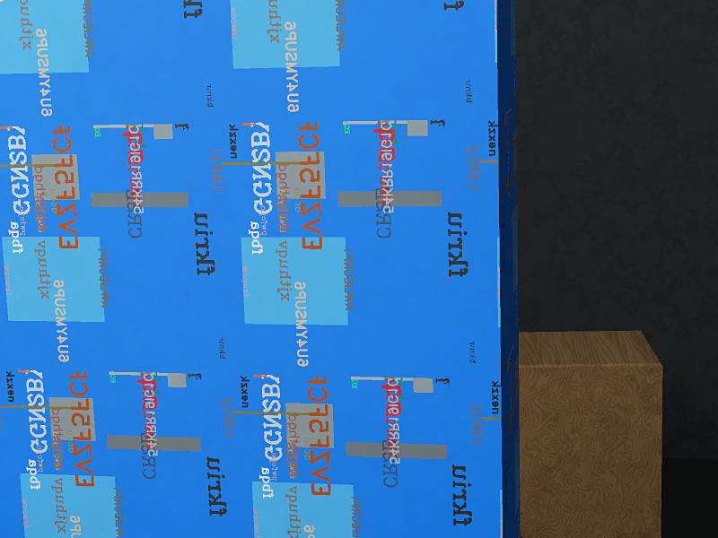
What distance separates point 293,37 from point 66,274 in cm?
8.0

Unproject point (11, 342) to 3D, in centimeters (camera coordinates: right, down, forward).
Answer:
(-8.5, 1.8, 34.1)

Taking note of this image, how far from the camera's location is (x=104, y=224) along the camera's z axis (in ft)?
1.09

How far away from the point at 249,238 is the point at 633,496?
7.286ft

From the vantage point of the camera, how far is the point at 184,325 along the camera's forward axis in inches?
13.07

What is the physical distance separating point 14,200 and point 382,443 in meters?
0.10

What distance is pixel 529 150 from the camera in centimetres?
340.5

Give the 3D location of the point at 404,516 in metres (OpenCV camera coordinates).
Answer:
(0.011, 0.059, 0.331)

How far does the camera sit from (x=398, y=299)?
0.32 m

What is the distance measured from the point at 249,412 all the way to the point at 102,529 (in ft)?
0.16

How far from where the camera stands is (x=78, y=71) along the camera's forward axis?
0.33m

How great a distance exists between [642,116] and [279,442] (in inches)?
122.12

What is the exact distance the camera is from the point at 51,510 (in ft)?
1.14

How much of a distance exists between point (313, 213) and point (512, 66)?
2.61 inches

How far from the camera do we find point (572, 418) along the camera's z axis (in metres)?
2.43

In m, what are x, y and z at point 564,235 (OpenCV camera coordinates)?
(0.503, -0.083, 3.424)

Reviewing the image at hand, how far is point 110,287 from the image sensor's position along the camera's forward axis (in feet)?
1.09

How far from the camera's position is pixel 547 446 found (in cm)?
244.2
